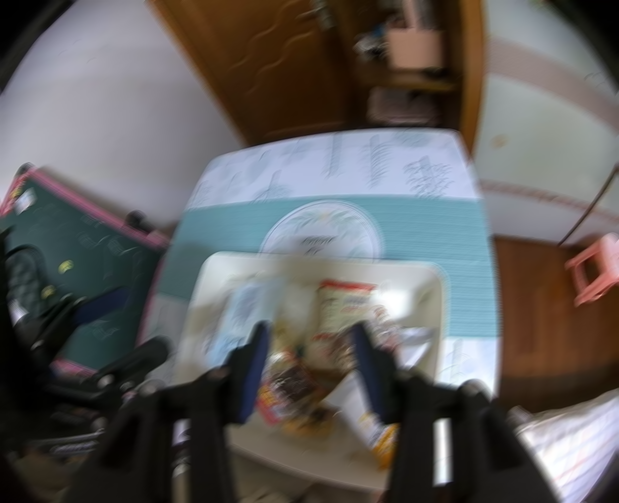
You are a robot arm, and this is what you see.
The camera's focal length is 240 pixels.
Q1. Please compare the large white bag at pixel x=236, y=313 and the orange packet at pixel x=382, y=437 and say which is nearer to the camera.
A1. the orange packet

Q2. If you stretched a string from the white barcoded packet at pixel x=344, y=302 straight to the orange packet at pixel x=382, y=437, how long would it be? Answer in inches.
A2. approx. 7.0 in

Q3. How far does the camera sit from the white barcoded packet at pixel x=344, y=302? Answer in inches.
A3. approx. 11.7 in

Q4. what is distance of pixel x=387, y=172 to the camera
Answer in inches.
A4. approx. 15.8 in

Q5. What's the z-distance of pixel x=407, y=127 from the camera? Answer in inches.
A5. approx. 30.5 in

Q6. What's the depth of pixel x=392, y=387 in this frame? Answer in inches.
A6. approx. 2.7 in

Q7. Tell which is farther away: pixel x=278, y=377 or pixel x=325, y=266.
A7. pixel x=325, y=266

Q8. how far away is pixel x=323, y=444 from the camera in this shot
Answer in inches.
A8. approx. 9.6 in

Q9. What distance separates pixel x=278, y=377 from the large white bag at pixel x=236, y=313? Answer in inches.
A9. approx. 3.8 in

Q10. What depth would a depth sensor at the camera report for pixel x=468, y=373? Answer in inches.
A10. approx. 9.2 in

